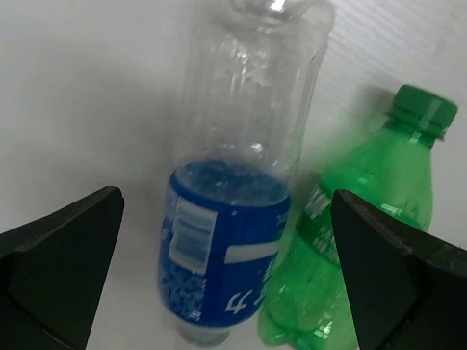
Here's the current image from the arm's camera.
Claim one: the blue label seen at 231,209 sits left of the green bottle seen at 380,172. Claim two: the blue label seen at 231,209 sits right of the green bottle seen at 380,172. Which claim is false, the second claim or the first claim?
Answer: The second claim.
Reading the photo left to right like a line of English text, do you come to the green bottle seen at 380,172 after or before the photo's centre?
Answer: After.
